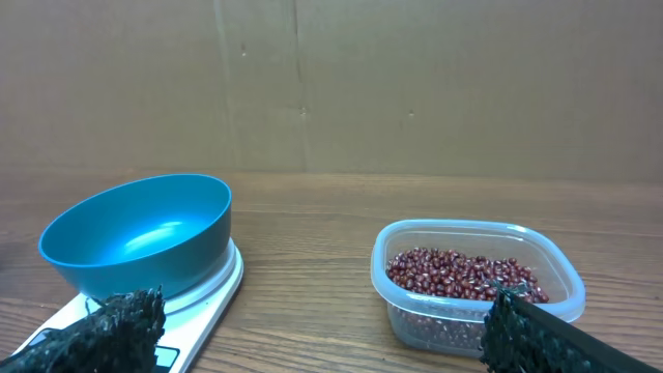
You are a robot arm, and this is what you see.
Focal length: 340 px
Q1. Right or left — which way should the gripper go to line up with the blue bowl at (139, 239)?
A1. Left

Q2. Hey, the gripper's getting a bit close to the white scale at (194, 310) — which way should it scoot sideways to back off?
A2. Right

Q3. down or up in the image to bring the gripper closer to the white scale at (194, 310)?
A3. Down

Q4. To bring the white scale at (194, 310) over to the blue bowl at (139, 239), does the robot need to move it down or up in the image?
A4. Up

